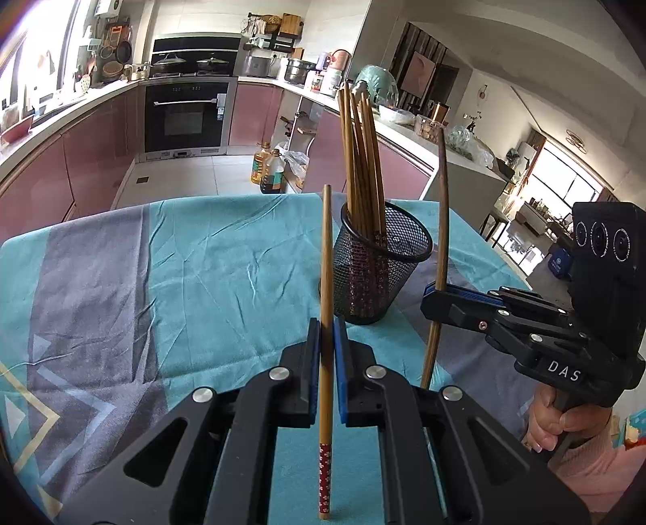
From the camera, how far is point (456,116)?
~3.399 m.
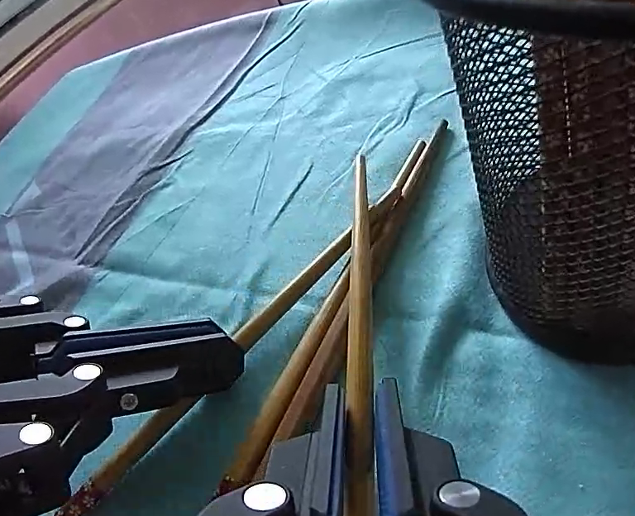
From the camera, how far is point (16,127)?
~0.442 m.
